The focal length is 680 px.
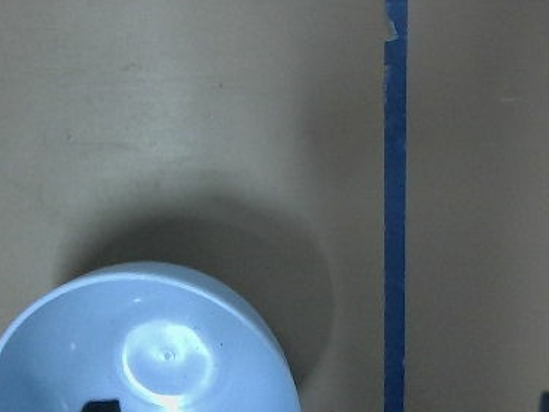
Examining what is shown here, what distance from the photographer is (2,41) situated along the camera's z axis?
305mm

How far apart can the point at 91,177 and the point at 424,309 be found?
6.73 inches

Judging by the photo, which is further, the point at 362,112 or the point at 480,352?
the point at 480,352

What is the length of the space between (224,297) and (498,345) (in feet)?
0.478

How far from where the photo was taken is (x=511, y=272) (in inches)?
12.77

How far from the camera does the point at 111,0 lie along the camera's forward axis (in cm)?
29.7

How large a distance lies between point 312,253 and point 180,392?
97 mm

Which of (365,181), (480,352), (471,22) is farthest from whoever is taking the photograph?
(480,352)

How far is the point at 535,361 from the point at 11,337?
24.2 cm

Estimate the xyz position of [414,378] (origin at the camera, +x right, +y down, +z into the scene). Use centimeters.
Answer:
(6.9, 8.5, 34.4)

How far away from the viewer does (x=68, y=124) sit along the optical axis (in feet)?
1.034

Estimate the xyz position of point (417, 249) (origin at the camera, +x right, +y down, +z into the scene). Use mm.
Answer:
(67, 20, 324)

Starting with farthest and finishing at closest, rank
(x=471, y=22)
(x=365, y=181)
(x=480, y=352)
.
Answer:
(x=480, y=352) → (x=365, y=181) → (x=471, y=22)

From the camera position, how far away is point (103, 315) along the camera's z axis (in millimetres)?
325

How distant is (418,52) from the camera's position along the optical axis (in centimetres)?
29.7

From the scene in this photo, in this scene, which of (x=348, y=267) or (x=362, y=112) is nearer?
(x=362, y=112)

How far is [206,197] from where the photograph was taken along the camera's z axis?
1.057ft

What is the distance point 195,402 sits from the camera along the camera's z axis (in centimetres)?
34.6

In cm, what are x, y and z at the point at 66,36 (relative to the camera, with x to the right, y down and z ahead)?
(-9.3, -7.6, 30.3)

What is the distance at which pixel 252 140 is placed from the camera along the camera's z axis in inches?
12.30

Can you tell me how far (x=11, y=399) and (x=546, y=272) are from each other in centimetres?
24.9

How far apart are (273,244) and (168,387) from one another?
9.1 cm

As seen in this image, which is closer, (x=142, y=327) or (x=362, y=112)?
(x=362, y=112)
